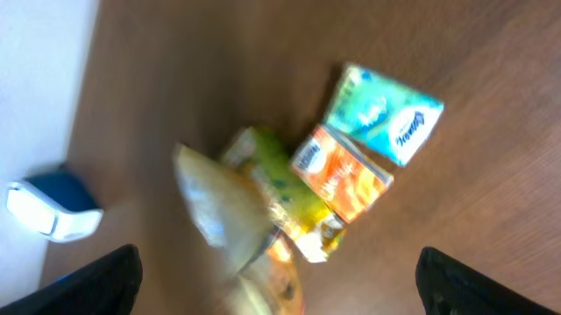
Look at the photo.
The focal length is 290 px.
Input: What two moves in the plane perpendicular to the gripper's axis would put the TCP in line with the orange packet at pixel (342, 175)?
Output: Right by 5.2 centimeters / down by 4.1 centimeters.
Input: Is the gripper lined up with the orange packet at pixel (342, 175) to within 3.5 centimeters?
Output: No.
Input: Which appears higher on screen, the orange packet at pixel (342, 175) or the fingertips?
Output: The orange packet at pixel (342, 175).
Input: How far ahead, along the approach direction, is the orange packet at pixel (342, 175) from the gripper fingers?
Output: 13.6 centimeters.
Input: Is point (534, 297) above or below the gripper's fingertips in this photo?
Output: Below.
